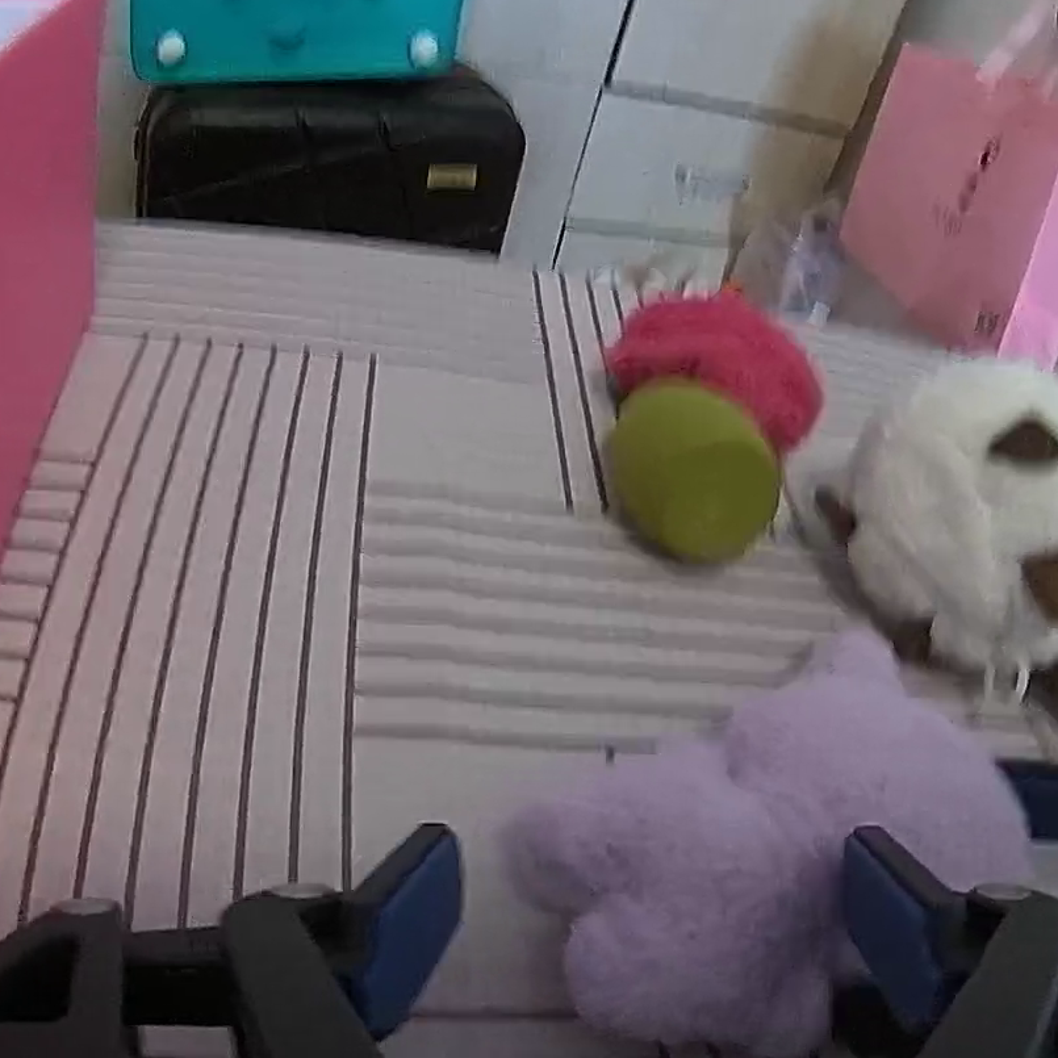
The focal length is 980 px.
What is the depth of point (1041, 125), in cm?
75.0
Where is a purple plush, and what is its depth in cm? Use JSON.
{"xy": [691, 865], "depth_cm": 14.6}
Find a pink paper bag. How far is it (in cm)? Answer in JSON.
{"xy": [983, 171], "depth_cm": 83.4}
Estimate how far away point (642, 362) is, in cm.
27.6
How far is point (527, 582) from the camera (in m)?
0.236
